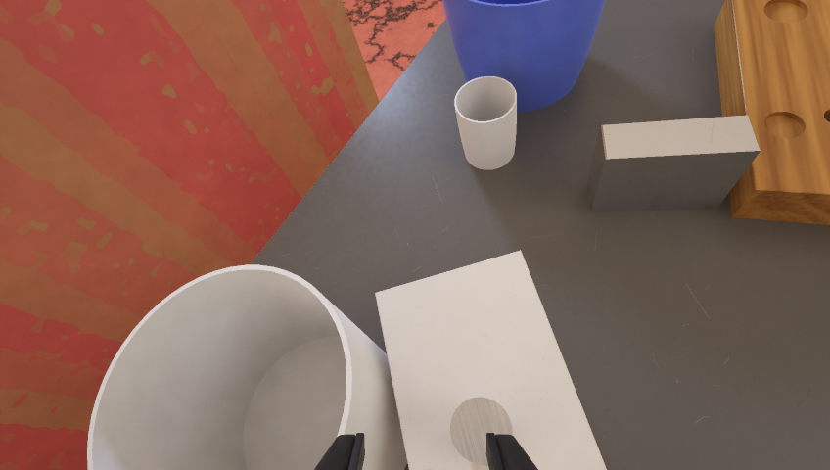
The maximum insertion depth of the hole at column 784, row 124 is 0.4 cm.
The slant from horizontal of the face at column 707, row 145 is 0°.
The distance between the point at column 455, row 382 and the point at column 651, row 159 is 16.4 cm.
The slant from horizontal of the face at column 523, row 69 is 84°.
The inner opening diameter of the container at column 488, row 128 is 3.9 cm.
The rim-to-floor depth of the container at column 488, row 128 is 4.6 cm.
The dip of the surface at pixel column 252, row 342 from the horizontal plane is 90°.
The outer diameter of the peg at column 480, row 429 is 2.0 cm.
